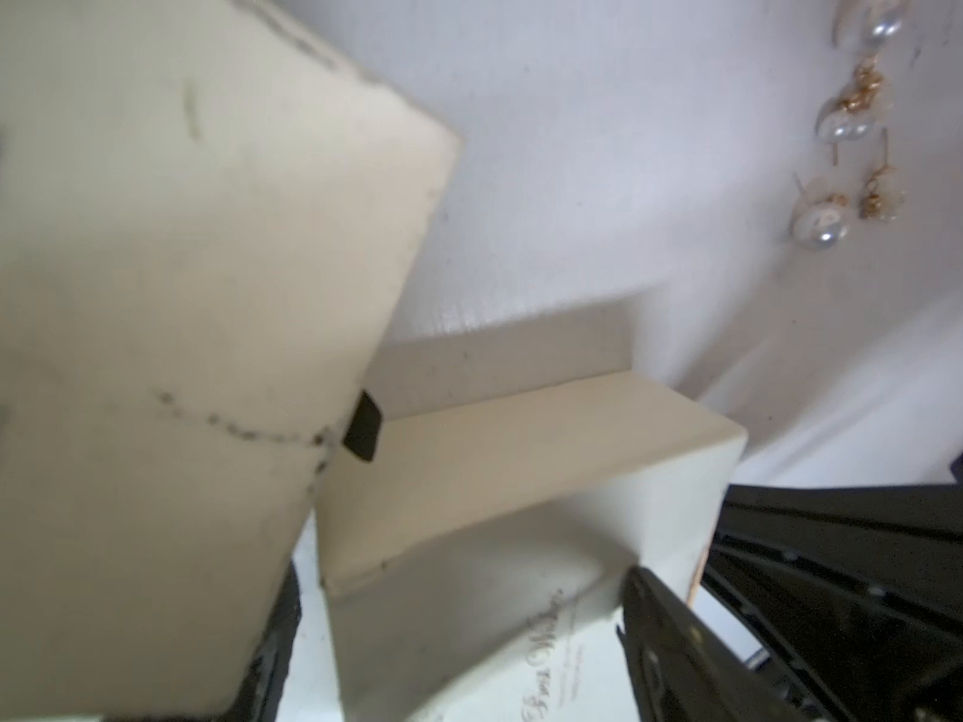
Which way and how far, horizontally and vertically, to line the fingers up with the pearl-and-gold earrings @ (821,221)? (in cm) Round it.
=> 10 right, then 7 up
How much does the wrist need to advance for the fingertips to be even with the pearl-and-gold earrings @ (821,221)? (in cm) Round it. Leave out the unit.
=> 5
